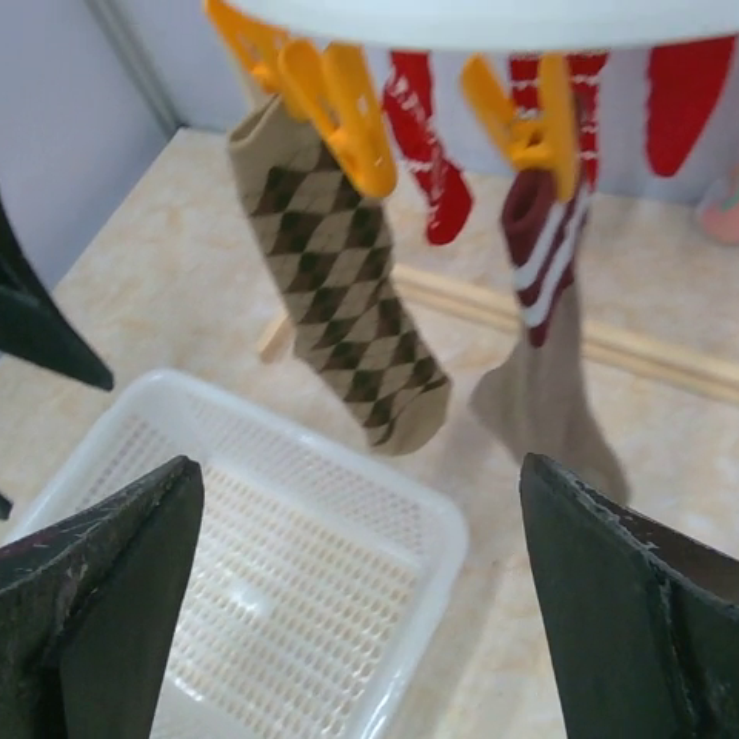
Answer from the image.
### Does the red sock at (407,96) lie to the right of the gripper in the frame? (Y/N)
Y

### Would a 20 centimetres forward shift leave the gripper's fingertips short of the red sock at (407,96)? (Y/N)
Y

